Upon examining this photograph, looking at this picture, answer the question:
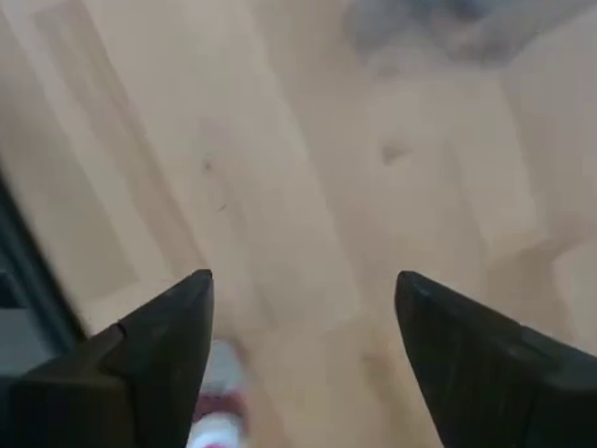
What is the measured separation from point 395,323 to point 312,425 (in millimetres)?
99

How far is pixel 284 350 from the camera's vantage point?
0.302 m

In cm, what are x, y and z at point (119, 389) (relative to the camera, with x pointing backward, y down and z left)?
(-5.3, 2.1, 2.3)

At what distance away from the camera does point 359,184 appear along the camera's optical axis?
0.946 ft

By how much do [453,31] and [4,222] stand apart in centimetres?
31.9

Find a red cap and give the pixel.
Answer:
[212, 403]

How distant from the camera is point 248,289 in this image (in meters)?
0.291

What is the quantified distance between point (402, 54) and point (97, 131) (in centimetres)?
20.5

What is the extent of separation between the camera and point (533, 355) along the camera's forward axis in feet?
0.208

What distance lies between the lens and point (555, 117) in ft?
0.977

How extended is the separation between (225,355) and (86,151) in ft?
0.553

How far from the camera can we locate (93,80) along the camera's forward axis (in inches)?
10.11

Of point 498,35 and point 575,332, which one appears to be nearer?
point 498,35

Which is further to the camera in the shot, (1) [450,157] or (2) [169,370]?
(1) [450,157]

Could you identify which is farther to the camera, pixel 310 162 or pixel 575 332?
pixel 575 332

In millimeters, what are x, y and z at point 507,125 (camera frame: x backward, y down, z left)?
(-294, -68, -143)

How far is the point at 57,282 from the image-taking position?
27.4cm

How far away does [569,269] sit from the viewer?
0.318m
